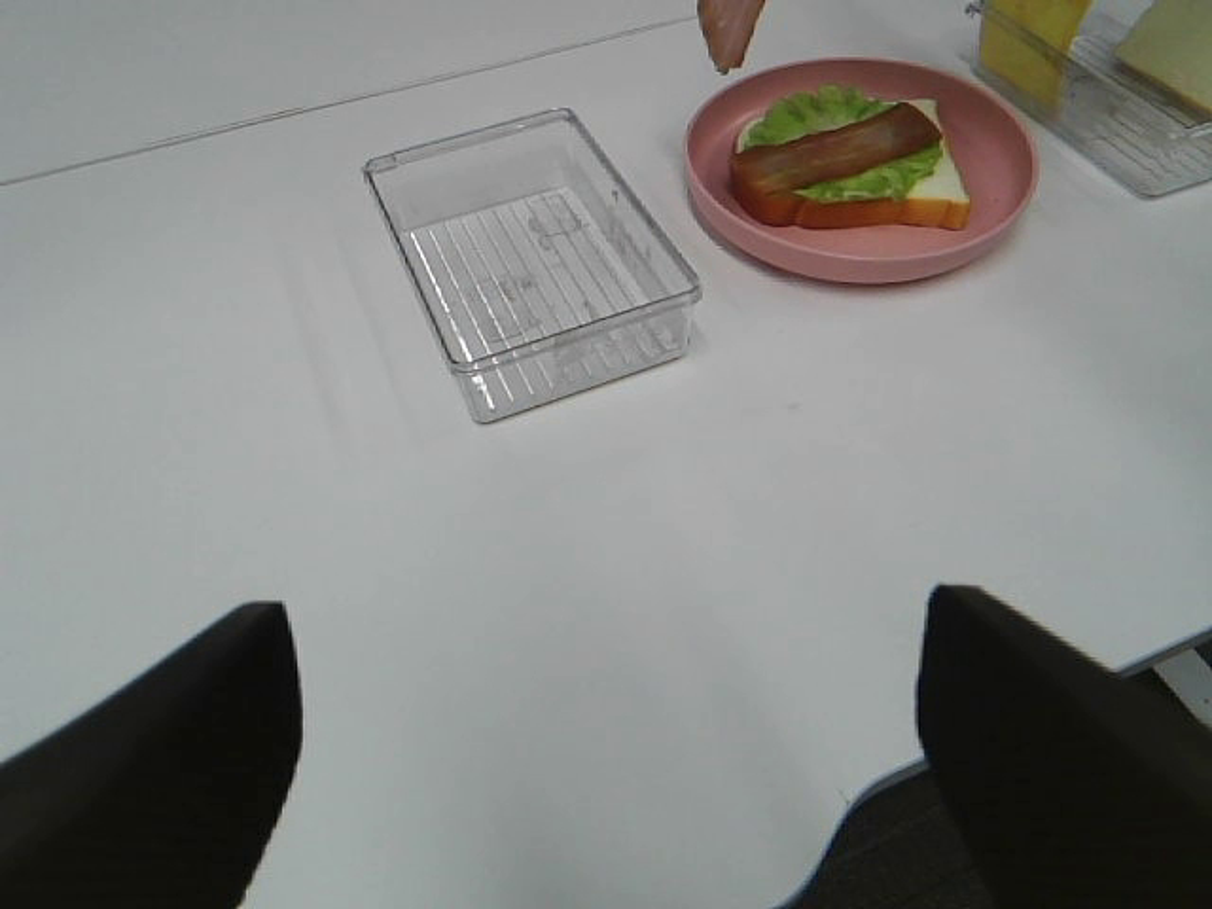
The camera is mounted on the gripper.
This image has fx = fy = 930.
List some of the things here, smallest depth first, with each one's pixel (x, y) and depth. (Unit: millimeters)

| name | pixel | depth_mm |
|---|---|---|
| bread slice | [940, 199] | 544 |
| bacon strip | [900, 131] | 569 |
| pink plate | [997, 158] | 579 |
| green lettuce leaf | [794, 116] | 601 |
| yellow cheese block | [1036, 72] | 621 |
| bread slice | [1169, 44] | 630 |

